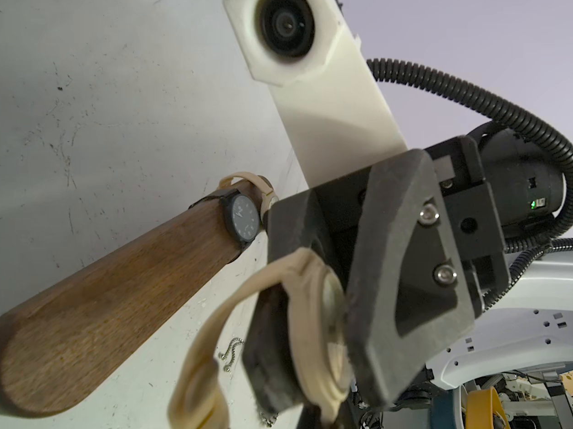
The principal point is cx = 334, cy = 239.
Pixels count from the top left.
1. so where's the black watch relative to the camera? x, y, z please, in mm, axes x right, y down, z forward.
(-76, -20, 269)
